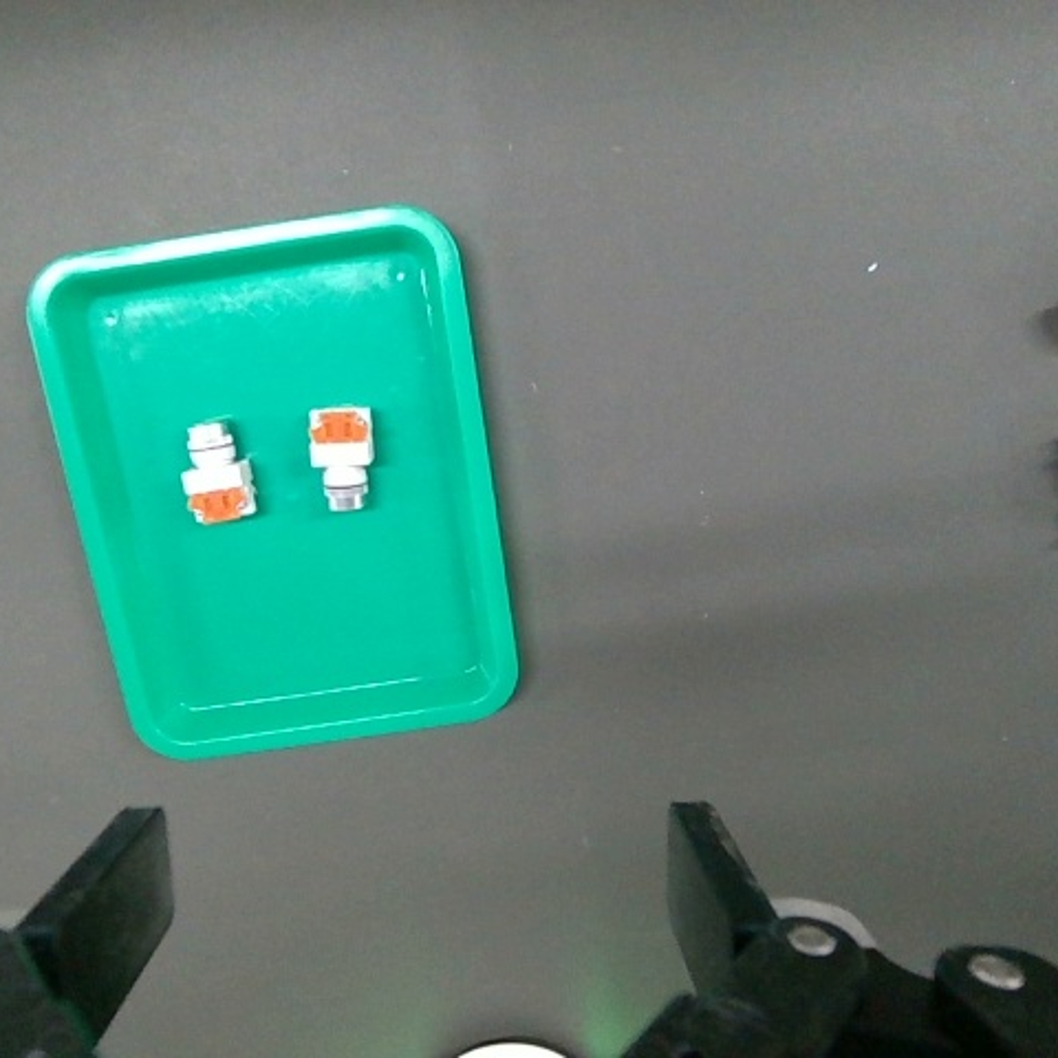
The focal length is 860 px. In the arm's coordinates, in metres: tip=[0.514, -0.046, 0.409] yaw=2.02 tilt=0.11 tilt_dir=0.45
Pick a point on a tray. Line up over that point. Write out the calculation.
Tray: at (318, 640)
Spot straight below the gripper: (460, 512)
Offset right in the image ≈ -0.101 m
Offset up in the image ≈ -0.089 m
Image right, in the arm's axes = (cos(yaw), sin(yaw)) = (cos(2.02), sin(2.02)) = (-0.434, 0.901)
Image up, in the arm's axes = (-sin(yaw), cos(yaw)) = (-0.901, -0.434)
Move = offset right × image right + offset up × image up = -0.101 × (-0.434, 0.901) + (-0.089) × (-0.901, -0.434) = (0.124, -0.052) m
Goal = tip + move = (0.514, -0.046) + (0.124, -0.052) = (0.638, -0.098) m
Distance to move = √(0.124² + (-0.052)²) = 0.134 m
Lined up already (within 0.02 m)? 0.134 ≥ 0.02, so no
